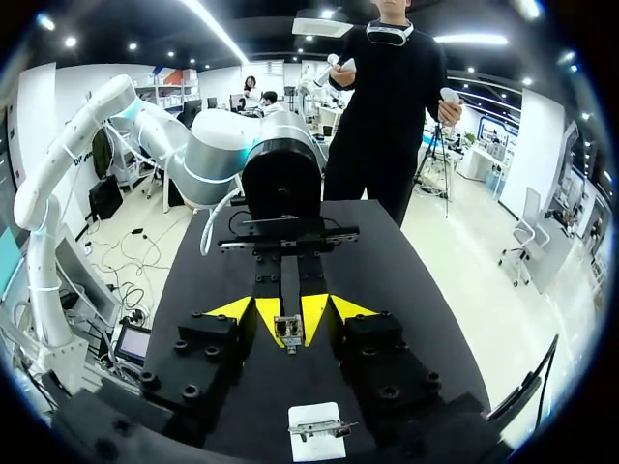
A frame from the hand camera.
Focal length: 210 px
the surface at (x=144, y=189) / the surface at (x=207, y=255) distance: 304 cm.
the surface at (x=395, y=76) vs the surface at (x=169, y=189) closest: The surface at (x=395, y=76).
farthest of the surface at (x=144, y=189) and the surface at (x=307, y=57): The surface at (x=307, y=57).
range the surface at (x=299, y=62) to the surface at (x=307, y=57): 28 cm.
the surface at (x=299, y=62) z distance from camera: 455 cm.
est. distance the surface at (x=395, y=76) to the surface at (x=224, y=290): 87 cm.
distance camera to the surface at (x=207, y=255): 51 cm.
